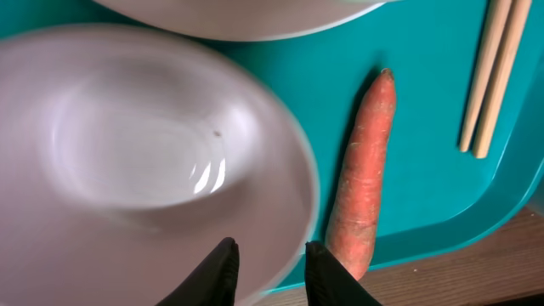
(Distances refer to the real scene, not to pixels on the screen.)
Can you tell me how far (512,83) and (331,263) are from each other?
0.477 ft

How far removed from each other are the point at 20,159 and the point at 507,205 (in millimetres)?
263

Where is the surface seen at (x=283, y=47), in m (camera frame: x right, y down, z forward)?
(0.004, -0.045, 0.116)

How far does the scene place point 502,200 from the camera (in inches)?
7.01

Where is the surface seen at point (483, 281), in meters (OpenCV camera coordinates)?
(0.198, 0.120, 0.257)

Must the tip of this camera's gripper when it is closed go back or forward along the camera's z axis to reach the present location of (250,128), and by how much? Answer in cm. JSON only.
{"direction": "forward", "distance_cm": 3.4}

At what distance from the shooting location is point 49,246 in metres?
0.119

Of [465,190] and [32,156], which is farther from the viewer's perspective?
[465,190]

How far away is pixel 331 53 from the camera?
120 millimetres

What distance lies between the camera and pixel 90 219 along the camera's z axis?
13.0 centimetres

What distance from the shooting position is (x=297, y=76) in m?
0.124

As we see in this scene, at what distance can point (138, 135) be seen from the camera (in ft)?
0.400

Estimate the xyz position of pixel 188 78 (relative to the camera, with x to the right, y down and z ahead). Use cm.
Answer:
(-3.4, -3.1, 11.2)

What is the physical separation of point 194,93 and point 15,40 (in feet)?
0.207

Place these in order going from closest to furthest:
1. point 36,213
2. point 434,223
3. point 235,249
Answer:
1. point 235,249
2. point 36,213
3. point 434,223

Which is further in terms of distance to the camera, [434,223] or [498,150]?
[434,223]

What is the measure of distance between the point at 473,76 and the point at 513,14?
28 millimetres

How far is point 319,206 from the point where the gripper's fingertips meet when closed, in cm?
7.9

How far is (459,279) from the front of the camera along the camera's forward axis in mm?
248

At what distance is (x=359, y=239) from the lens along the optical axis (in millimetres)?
149

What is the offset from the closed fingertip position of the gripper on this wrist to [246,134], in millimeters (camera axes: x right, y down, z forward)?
(-12, -43, 35)

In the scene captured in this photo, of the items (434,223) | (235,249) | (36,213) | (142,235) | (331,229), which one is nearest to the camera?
(235,249)

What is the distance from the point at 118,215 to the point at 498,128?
0.696 ft

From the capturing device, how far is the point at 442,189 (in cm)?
17.6

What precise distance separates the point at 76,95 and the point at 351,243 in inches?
5.82

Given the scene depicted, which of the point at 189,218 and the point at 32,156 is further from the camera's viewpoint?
the point at 189,218

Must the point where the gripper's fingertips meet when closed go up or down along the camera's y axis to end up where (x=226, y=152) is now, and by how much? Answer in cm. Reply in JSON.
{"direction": "up", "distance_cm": 3.4}
